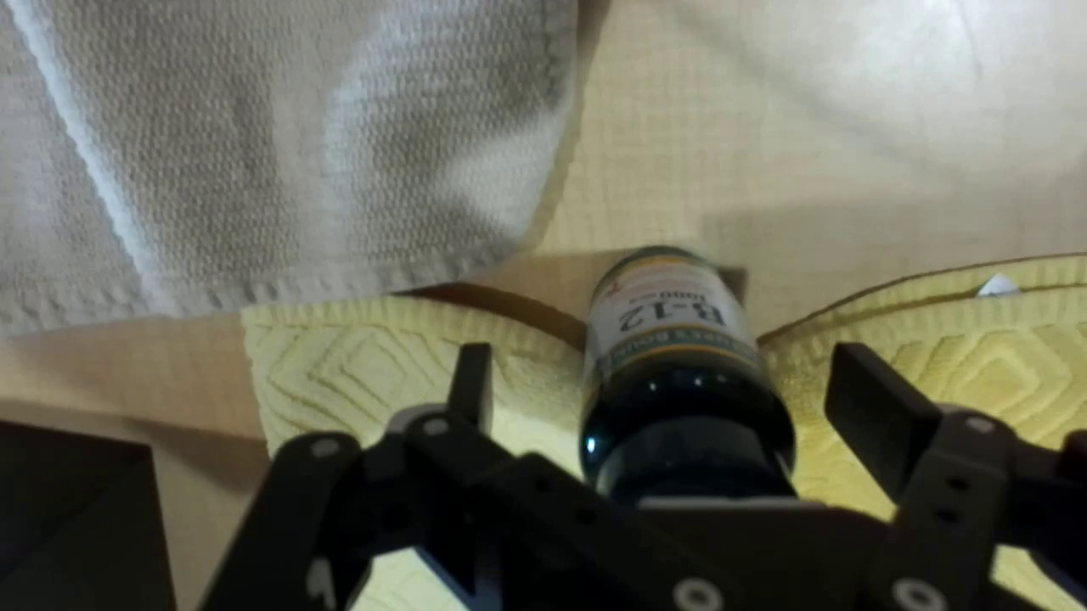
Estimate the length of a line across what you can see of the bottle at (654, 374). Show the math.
True size ≈ 4.5 cm
Edges: (585, 378), (765, 369)
Size in pixels = √((765 − 585)² + (378 − 369)²) = 180 px
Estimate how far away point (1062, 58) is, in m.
0.177
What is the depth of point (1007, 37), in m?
0.176
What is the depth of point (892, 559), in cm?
7.6
